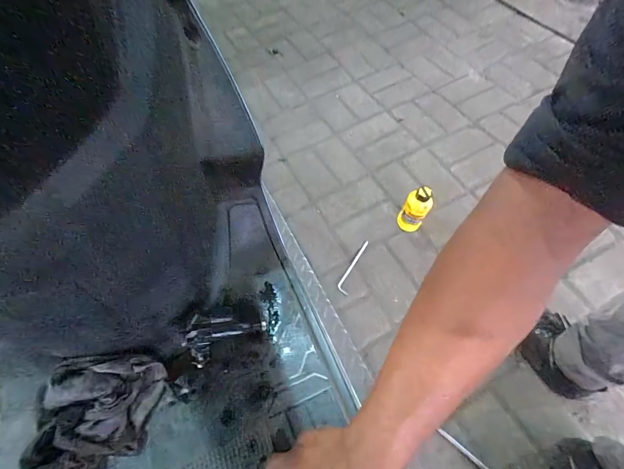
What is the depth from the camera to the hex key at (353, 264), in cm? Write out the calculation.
Edge pixels: (365, 240), (343, 294)
Physical size across the view ≈ 16.1 cm
Size in the image = sqrt((365 - 343)^2 + (294 - 240)^2) = 58 px
Focal length ≈ 310 px
Depth = focal length * physical size / size in the image = 310 * 16.1 / 58 = 86.1 cm
